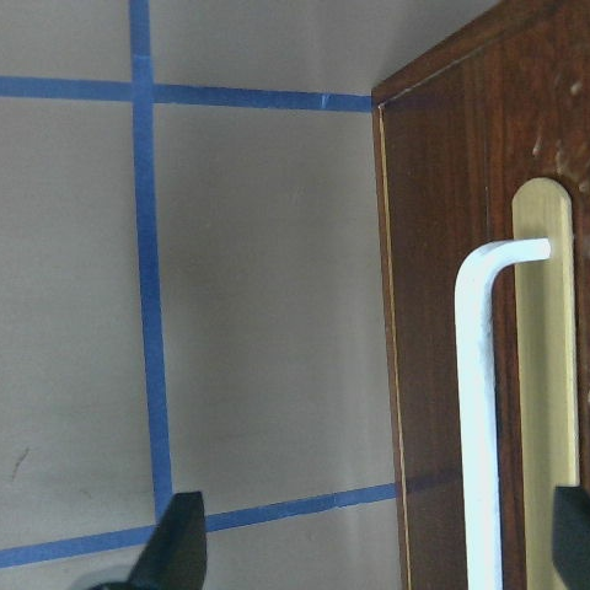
The Euclidean distance from the gripper fingertips to the white handle is 8.4 centimeters.
